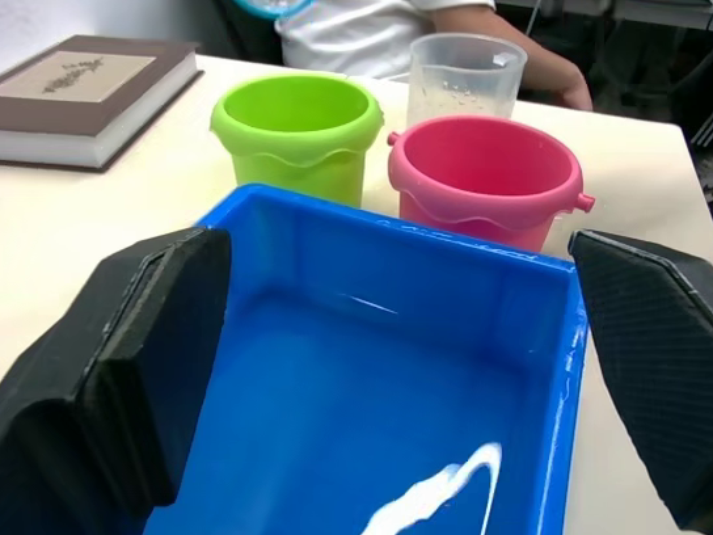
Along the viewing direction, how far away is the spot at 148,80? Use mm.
533 millimeters

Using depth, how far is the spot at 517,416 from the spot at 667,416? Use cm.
19.4 centimeters

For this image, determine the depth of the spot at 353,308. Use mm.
296 millimeters

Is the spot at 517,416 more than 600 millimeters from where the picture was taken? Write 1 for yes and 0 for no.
0

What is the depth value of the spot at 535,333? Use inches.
10.0 inches

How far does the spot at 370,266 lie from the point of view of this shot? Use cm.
27.4 centimeters

